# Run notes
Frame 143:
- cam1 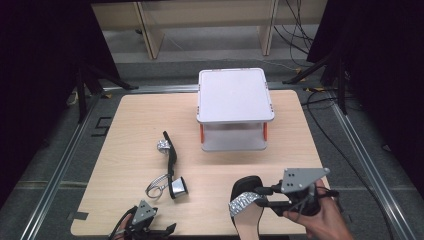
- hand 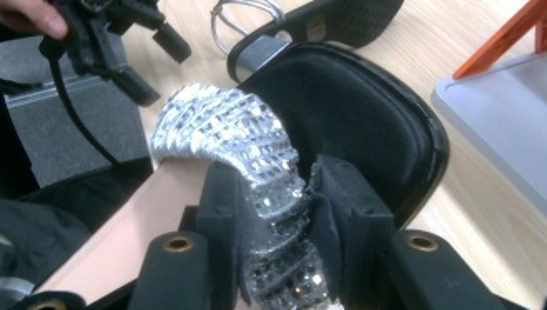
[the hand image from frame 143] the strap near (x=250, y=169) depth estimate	10.1 centimetres
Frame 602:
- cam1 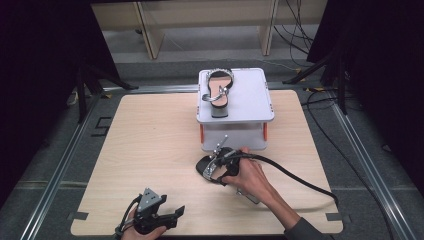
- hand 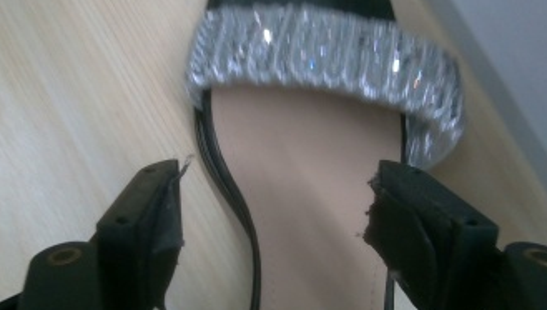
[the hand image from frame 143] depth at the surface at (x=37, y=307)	5.7 centimetres
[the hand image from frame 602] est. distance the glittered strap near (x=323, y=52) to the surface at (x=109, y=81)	9.2 centimetres
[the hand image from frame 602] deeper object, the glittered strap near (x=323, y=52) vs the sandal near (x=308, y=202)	the sandal
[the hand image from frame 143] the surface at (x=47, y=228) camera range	33.9 centimetres
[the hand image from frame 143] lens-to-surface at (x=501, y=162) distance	32.1 centimetres
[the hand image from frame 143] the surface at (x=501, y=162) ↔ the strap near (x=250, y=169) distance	29.7 centimetres
